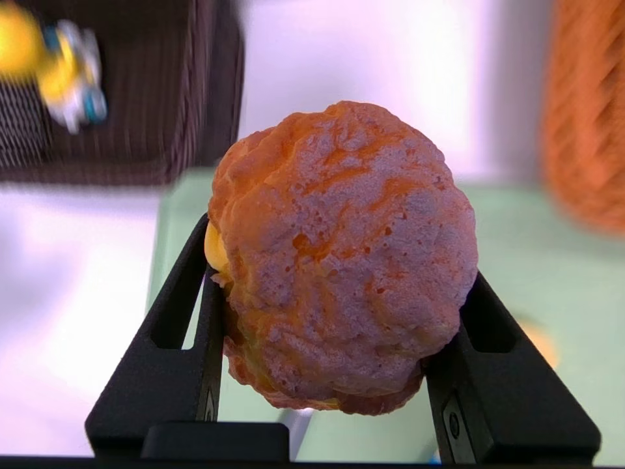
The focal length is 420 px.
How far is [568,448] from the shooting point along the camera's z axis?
0.223ft

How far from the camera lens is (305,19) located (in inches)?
14.47

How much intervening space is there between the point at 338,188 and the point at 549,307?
0.854 feet

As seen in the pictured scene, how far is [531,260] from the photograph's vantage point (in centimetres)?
28.8

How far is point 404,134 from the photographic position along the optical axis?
0.08 metres

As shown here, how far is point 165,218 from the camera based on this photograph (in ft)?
1.29

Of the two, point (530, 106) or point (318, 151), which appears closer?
point (318, 151)

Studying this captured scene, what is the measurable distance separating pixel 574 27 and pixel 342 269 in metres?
0.21

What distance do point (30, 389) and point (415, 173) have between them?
1.720 feet

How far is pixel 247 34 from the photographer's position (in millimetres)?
383

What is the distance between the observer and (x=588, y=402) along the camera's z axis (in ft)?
0.89

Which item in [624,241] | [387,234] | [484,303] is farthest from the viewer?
[624,241]

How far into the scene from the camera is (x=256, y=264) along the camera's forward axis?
0.08m

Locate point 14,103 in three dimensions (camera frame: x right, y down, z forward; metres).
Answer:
(-0.315, -0.139, 0.420)

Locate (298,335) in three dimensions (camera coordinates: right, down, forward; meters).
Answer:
(-0.003, 0.019, 0.080)

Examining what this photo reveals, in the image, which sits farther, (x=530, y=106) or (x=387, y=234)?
(x=530, y=106)

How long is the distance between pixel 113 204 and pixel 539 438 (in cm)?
43.3
